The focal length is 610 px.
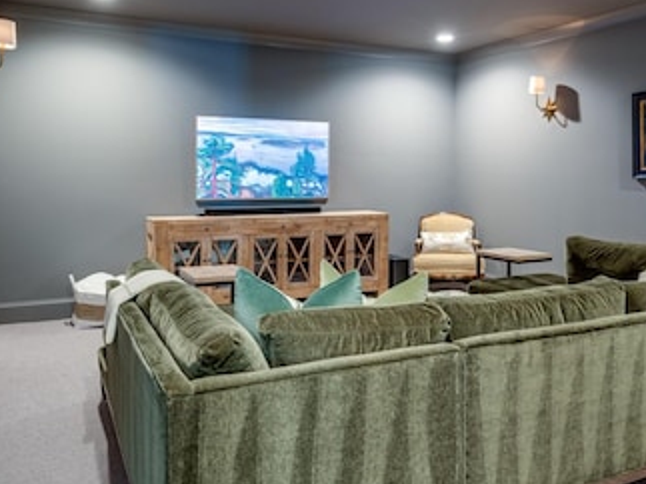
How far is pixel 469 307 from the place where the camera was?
2.10 meters

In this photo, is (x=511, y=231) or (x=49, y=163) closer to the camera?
(x=49, y=163)

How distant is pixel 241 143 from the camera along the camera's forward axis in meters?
5.88

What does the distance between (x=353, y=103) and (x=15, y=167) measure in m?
3.32

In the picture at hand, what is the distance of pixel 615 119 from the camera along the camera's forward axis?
5183 millimetres

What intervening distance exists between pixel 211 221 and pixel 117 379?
2.89 m

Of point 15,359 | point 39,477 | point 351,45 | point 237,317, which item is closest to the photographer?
point 237,317

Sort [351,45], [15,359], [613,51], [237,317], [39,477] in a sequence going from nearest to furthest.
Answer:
[237,317], [39,477], [15,359], [613,51], [351,45]

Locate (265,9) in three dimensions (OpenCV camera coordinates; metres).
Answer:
(-0.49, -1.97, 5.00)

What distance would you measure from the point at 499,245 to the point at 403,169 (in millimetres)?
1319

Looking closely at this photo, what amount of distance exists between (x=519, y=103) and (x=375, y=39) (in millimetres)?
1609

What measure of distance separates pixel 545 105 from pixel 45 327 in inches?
192

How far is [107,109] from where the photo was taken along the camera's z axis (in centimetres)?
536

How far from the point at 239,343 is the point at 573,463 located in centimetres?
130

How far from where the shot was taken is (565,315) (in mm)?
2236

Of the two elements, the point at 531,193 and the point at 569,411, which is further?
the point at 531,193

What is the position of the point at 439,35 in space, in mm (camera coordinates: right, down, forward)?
(1156, -2063, 5903)

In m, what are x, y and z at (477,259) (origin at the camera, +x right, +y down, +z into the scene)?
(1.47, 0.15, 5.87)

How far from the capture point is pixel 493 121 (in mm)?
6452

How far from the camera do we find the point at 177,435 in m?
1.57

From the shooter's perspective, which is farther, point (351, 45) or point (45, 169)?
point (351, 45)

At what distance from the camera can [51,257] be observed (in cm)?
527

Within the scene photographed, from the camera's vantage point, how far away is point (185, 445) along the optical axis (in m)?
1.58
